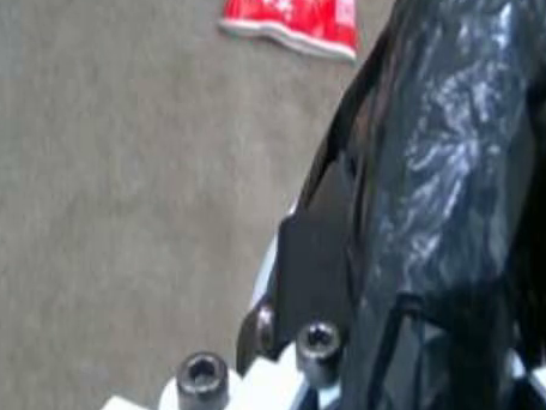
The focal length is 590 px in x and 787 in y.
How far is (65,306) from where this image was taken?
1.770 feet

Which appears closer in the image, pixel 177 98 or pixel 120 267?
pixel 120 267

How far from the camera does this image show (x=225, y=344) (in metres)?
0.53

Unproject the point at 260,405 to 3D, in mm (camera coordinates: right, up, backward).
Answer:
(-2, -21, -82)

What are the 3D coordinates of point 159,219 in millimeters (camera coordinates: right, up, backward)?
(-111, -11, -588)

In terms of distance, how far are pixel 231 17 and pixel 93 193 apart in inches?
9.36

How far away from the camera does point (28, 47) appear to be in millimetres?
676

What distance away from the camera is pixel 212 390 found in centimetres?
9.2

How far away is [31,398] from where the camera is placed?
19.67 inches

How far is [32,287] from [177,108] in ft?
0.68

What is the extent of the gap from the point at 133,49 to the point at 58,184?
0.519ft

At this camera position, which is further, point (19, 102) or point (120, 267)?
point (19, 102)

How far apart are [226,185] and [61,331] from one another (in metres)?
0.19

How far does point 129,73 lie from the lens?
0.67 m

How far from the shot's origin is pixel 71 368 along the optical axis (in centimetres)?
51.4

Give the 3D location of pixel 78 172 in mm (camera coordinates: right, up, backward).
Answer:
(-196, 25, -604)

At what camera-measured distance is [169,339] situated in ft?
1.75

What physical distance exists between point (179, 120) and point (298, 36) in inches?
6.59

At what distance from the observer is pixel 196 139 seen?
0.64 meters

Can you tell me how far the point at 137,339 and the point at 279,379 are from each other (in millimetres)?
465
